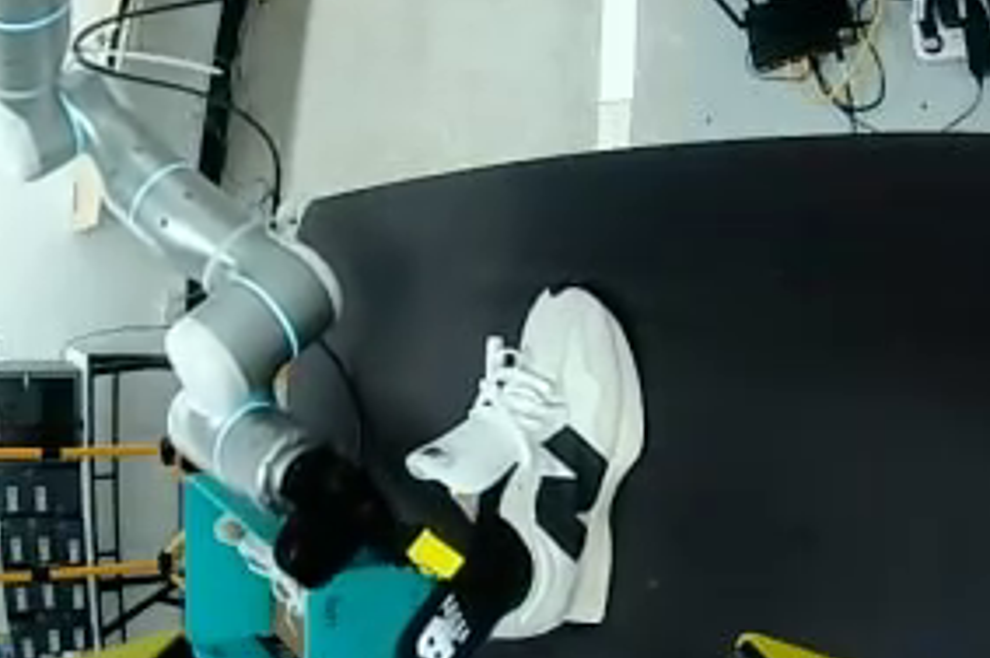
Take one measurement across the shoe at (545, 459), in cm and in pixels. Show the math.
Actual size ≈ 22.0 cm
Edge pixels: (487, 347), (608, 579)
Size in pixels = sqrt((608 - 487)^2 + (579 - 347)^2) = 262 px
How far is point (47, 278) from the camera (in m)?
3.02
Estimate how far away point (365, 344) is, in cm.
91.1
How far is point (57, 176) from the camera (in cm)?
298.5
